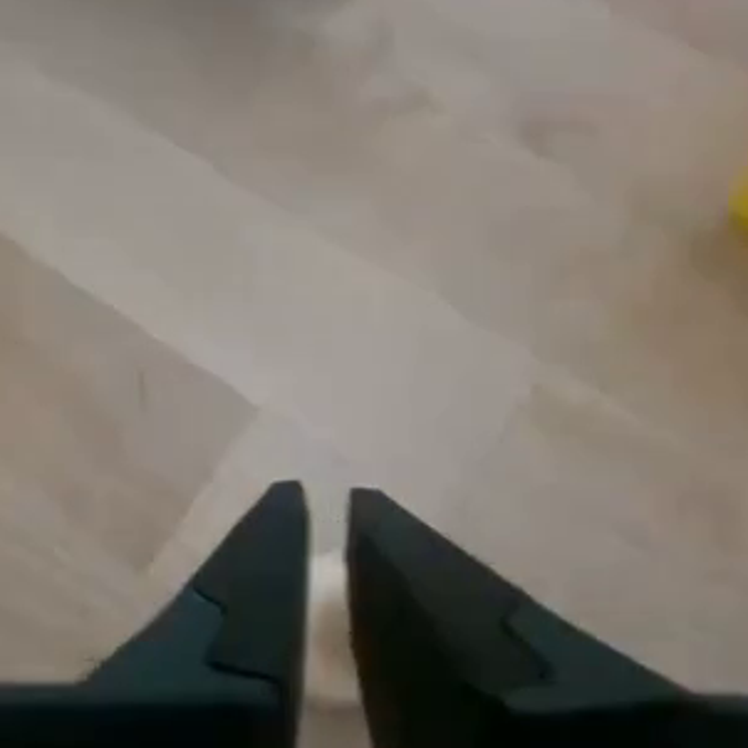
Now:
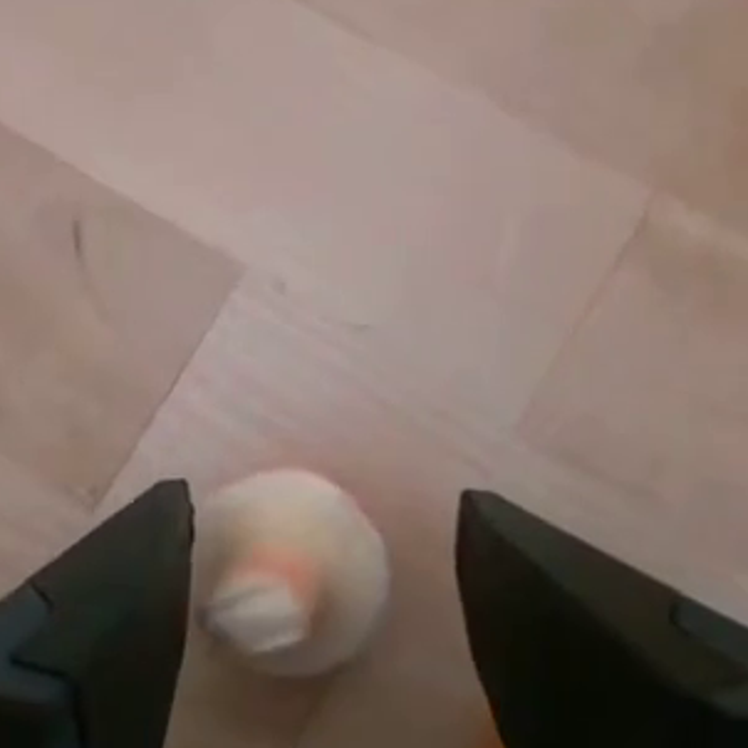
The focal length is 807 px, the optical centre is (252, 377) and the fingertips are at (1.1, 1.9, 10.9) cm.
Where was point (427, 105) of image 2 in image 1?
[386, 295]
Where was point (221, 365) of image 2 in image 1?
[235, 475]
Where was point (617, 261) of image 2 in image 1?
[516, 412]
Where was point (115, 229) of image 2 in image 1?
[169, 378]
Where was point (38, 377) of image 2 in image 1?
[109, 479]
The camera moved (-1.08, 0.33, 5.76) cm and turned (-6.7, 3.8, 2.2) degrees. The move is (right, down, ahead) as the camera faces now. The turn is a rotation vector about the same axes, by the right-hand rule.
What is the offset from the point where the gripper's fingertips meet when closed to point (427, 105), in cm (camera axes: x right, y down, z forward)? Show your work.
In image 1: (386, 295)
Lens distortion: small
With the camera's turn undone = (386, 295) rotated by (6.7, -3.8, -2.2) degrees = (328, 195)
Disparity in x = 328 - 427 = -99 px
Pixels from centre = 328 - 252 = 76 px
Depth = (focal length * move right - pixels from centre * move ahead) / disparity = (807 * (-1.08) - 76 * 5.76) / (-99) = (-871.56 - 437.76) / (-99) = -1309.32 / (-99) = 13.2 cm
Right of the camera = (x - centre x) * depth / focal length = (427 - 252) * 13.2 / 807 = 2.9 cm
Down from the camera = (y - centre y) * depth / focal length = (105 - 377) * 13.2 / 807 = -4.4 cm
From the fingertips = (right, down, depth) - fingertips = (2.9, -4.4, 13.2) - (1.1, 1.9, 10.9) = (1.8, -6.3, 2.3) cm
Between the fingers? no
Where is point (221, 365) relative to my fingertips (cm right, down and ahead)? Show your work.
In image 1: (235, 475)
Lens distortion: small
With the camera's turn undone = (235, 475) rotated by (6.7, -3.8, -2.2) degrees = (184, 382)
Disparity in x = 184 - 221 = -37 px
Pixels from centre = 184 - 252 = -68 px
Depth = (focal length * move right - pixels from centre * move ahead) / disparity = (807 * (-1.08) - (-68) * 5.76) / (-37) = (-871.56 - (-391.68)) / (-37) = -479.88 / (-37) = 13.0 cm
Right of the camera = (x - centre x) * depth / focal length = (221 - 252) * 13.0 / 807 = -0.5 cm
Down from the camera = (y - centre y) * depth / focal length = (365 - 377) * 13.0 / 807 = -0.2 cm
From the fingertips = (right, down, depth) - fingertips = (-0.5, -0.2, 13.0) - (1.1, 1.9, 10.9) = (-1.6, -2.1, 2.1) cm
Between the fingers? no
